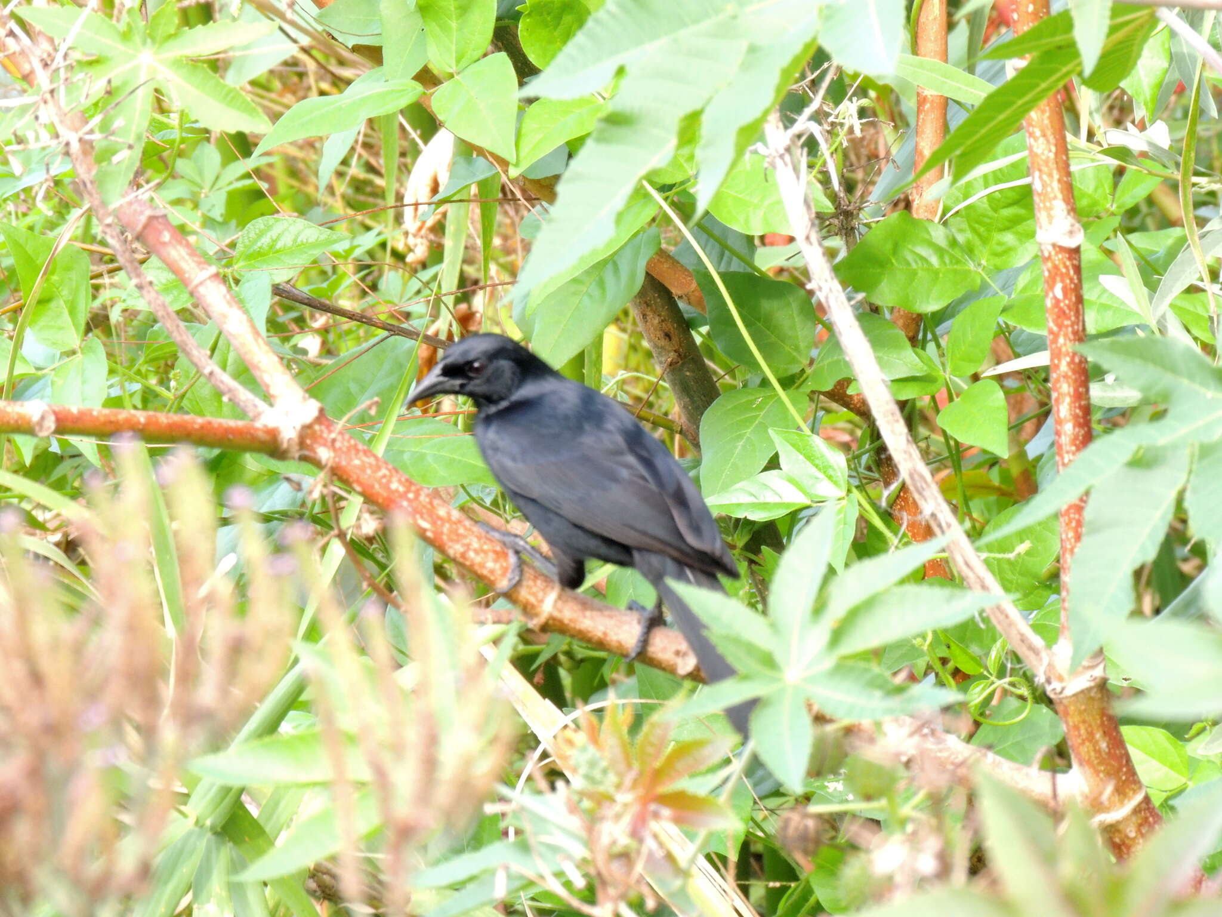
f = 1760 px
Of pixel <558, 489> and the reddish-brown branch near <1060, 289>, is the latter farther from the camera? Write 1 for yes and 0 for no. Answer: 0
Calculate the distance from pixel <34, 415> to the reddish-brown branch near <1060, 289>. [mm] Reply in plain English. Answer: approx 446 mm
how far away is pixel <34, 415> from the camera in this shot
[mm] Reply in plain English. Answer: 728 mm.
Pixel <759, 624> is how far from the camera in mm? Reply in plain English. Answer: 672 mm from the camera.
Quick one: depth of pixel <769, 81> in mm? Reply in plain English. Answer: Roughly 645 mm from the viewpoint.
